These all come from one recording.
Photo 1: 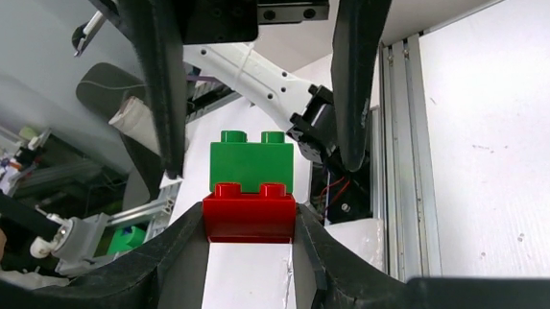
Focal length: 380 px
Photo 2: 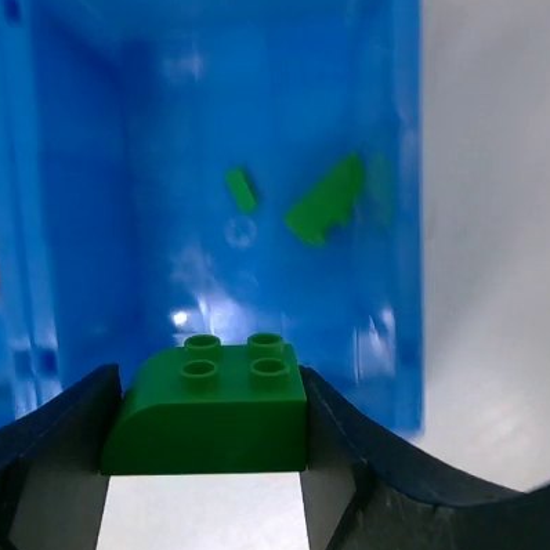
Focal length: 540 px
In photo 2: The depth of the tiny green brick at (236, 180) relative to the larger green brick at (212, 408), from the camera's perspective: farther.
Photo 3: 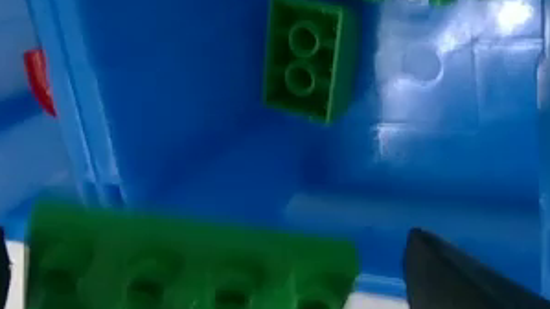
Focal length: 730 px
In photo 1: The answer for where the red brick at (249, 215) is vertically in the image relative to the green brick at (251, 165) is down.
